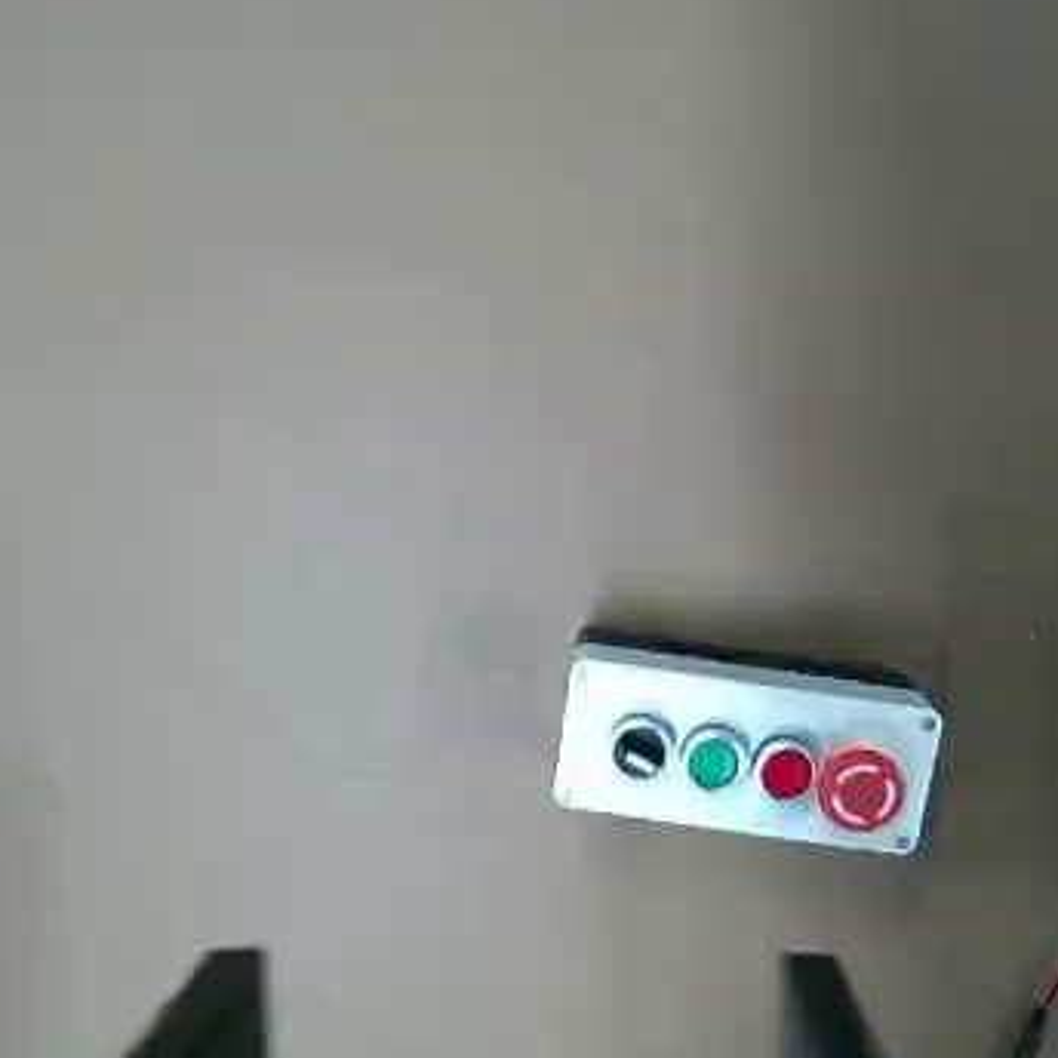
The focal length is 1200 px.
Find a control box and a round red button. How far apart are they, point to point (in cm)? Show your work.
Control box: at (693, 736), depth: about 53.6 cm
Round red button: at (865, 788), depth: about 52.4 cm
Difference across the image: about 7.8 cm
Depth difference = 53.6 - 52.4 = 1.2 cm
Straight-line distance = sqrt(difference across the image^2 + depth difference^2) = sqrt(7.8^2 + 1.2^2) = 7.9 cm
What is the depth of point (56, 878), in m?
0.63
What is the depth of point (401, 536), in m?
0.59
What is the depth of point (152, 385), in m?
0.58
